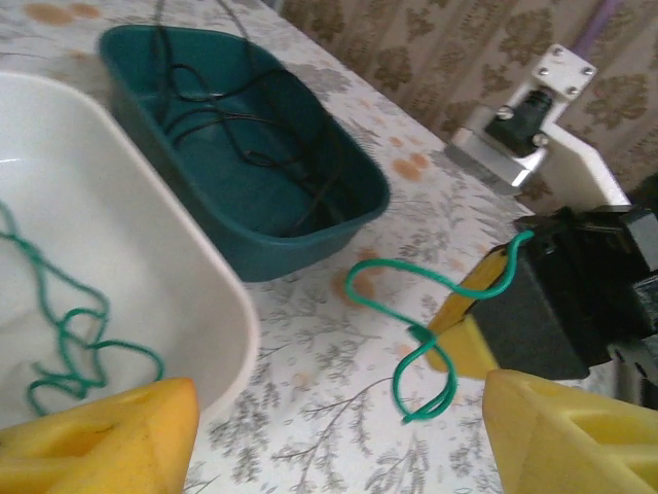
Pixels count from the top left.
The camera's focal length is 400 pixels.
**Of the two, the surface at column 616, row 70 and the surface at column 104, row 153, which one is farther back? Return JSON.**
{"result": "surface at column 616, row 70"}

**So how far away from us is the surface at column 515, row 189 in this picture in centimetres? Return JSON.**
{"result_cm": 18.0}

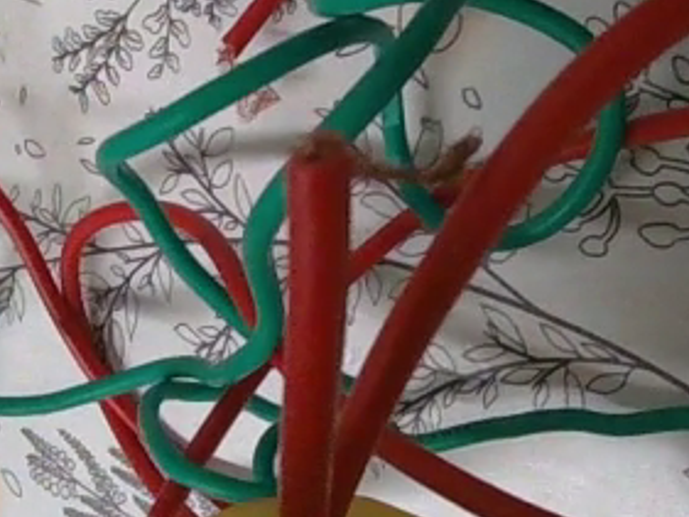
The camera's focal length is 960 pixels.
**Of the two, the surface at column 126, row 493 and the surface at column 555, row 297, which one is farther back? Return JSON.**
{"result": "surface at column 126, row 493"}

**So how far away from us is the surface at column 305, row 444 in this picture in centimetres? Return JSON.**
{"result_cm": 6.4}

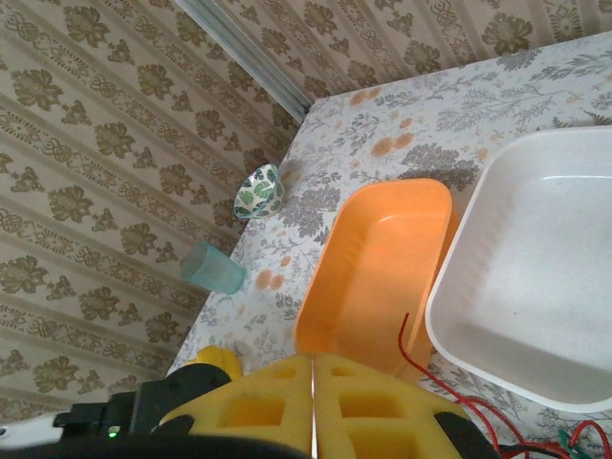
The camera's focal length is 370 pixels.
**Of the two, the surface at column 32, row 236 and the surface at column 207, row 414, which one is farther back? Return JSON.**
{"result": "surface at column 32, row 236"}

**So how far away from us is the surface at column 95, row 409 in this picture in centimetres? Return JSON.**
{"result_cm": 30.2}

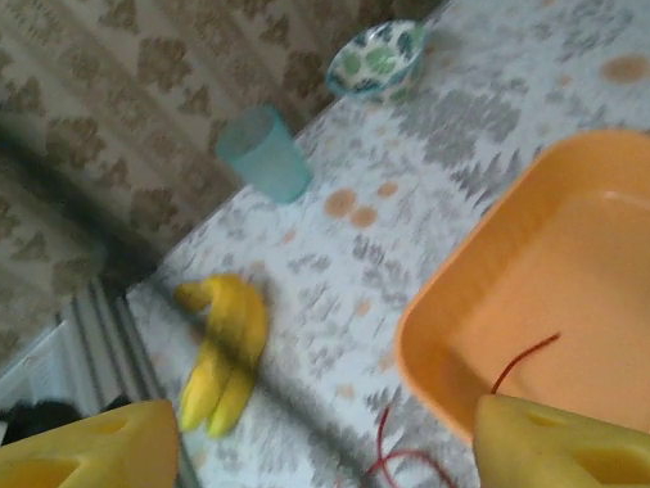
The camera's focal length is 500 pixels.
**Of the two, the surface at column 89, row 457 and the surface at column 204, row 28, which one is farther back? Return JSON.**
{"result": "surface at column 204, row 28"}

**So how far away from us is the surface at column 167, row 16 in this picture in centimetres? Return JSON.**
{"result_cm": 56.8}

